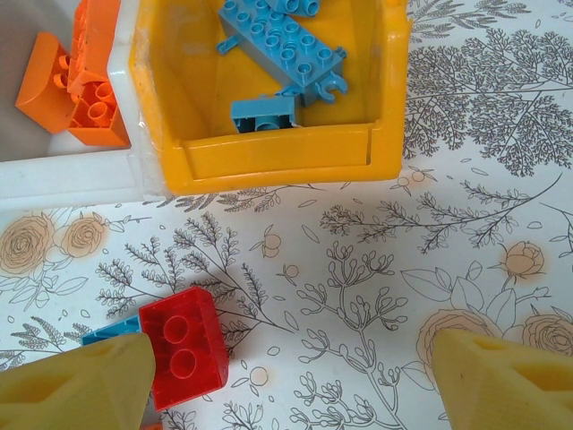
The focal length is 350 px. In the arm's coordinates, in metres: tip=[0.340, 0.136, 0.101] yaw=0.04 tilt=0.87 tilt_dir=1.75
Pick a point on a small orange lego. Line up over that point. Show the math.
Small orange lego: at (45, 100)
Where the gripper would land: (321, 357)
Error right in the picture: about -0.167 m
Error up in the picture: about 0.156 m
Picture right, in the arm's axes = (cos(yaw), sin(yaw)) = (cos(0.04), sin(0.04)) = (0.999, 0.040)
Picture up, in the arm's axes = (-sin(yaw), cos(yaw)) = (-0.040, 0.999)
Move = error right * picture right + error up * picture up = -0.167 * (0.999, 0.040) + 0.156 * (-0.040, 0.999) = (-0.173, 0.149) m
Target = tip + move = (0.340, 0.136) + (-0.173, 0.149) = (0.167, 0.285) m
Distance to move = sqrt((-0.173)^2 + 0.149^2) = 0.228 m
Lined up before moving (within 0.02 m)? 0.228 >= 0.02, so no
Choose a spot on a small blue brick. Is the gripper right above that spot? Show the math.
Small blue brick: at (128, 326)
Where the gripper would land: (321, 357)
Error right in the picture: about -0.091 m
Error up in the picture: about 0.015 m
Picture right, in the arm's axes = (cos(yaw), sin(yaw)) = (cos(0.04), sin(0.04)) = (0.999, 0.040)
Picture up, in the arm's axes = (-sin(yaw), cos(yaw)) = (-0.040, 0.999)
Move = error right * picture right + error up * picture up = -0.091 * (0.999, 0.040) + 0.015 * (-0.040, 0.999) = (-0.092, 0.011) m
Target = tip + move = (0.340, 0.136) + (-0.092, 0.011) = (0.248, 0.147) m
Distance to move = sqrt((-0.092)^2 + 0.011^2) = 0.093 m
Lined up (within 0.02 m)? 0.093 >= 0.02, so no
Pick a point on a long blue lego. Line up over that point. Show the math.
Long blue lego: at (299, 62)
Where the gripper would land: (321, 357)
Error right in the picture: about -0.002 m
Error up in the picture: about 0.167 m
Picture right, in the arm's axes = (cos(yaw), sin(yaw)) = (cos(0.04), sin(0.04)) = (0.999, 0.040)
Picture up, in the arm's axes = (-sin(yaw), cos(yaw)) = (-0.040, 0.999)
Move = error right * picture right + error up * picture up = -0.002 * (0.999, 0.040) + 0.167 * (-0.040, 0.999) = (-0.009, 0.167) m
Target = tip + move = (0.340, 0.136) + (-0.009, 0.167) = (0.331, 0.303) m
Distance to move = sqrt((-0.009)^2 + 0.167^2) = 0.167 m
Lined up before moving (within 0.02 m)? 0.167 >= 0.02, so no
